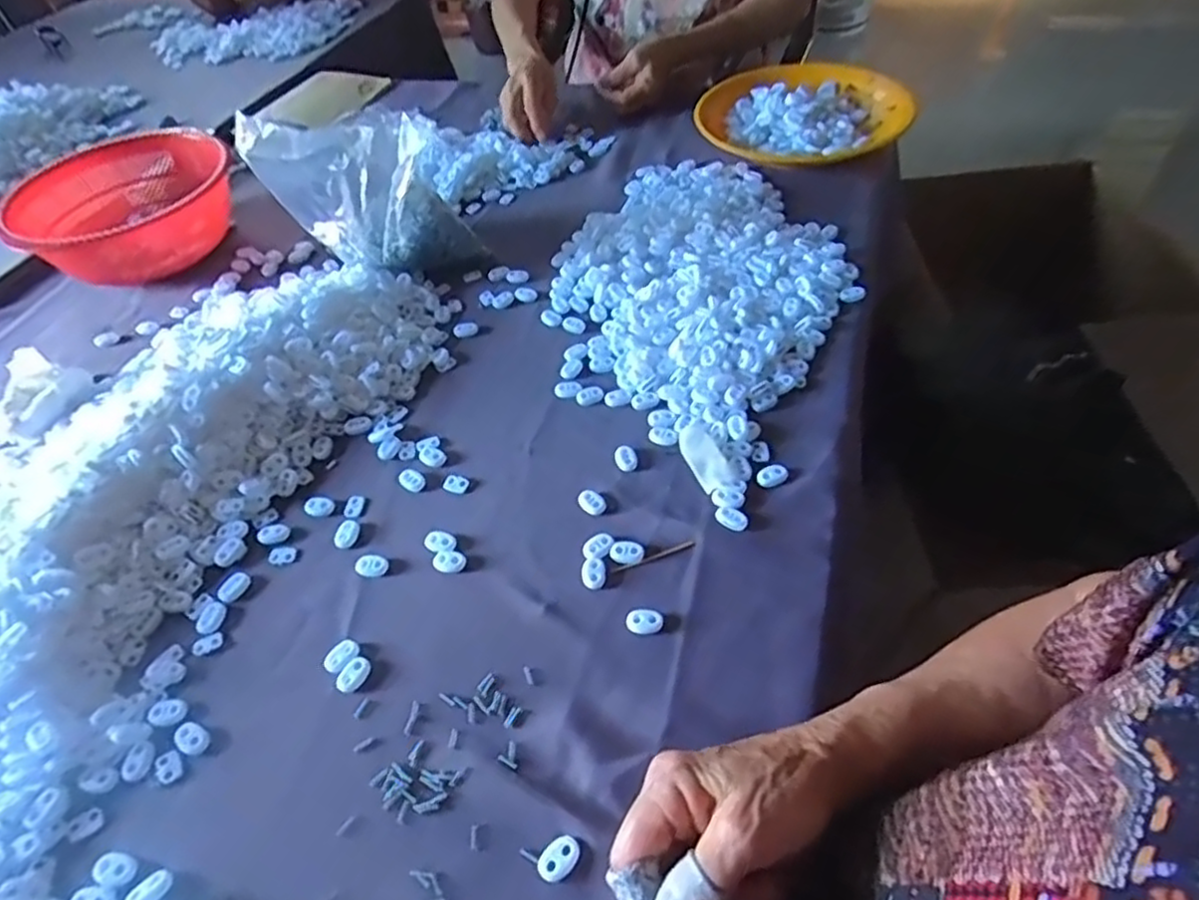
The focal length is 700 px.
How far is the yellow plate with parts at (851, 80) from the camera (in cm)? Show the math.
Edge pixels: (692, 113), (916, 113)
True size: about 27.0 cm
Apparent size = 916 - 692 = 224 px
Distance from the camera = focal length * true size / apparent size = 700 * 27.0 / 224 = 84.4 cm
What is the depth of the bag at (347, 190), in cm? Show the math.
Edge pixels: (235, 115), (489, 254)
True size: about 27.6 cm
Apparent size = sqrt((489 - 235)^2 + (254 - 115)^2) = 290 px
Distance from the camera = focal length * true size / apparent size = 700 * 27.6 / 290 = 66.6 cm
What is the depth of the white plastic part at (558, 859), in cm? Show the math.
Edge pixels: (576, 839), (541, 878)
True size: about 2.7 cm
Apparent size = sqrt((576 - 541)^2 + (878 - 839)^2) = 52 px
Distance from the camera = focal length * true size / apparent size = 700 * 2.7 / 52 = 36.3 cm
